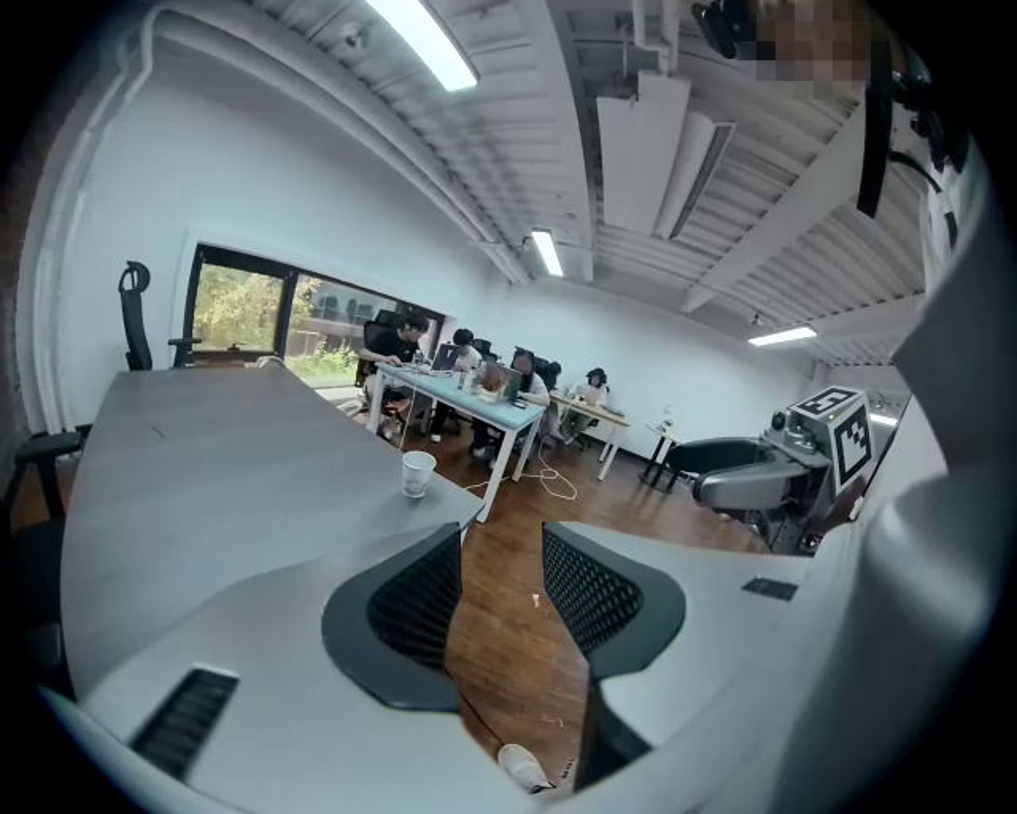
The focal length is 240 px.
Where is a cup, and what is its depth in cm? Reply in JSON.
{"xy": [418, 472], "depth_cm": 49.7}
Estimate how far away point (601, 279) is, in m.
4.098
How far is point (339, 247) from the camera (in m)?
1.784
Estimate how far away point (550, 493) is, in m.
2.197
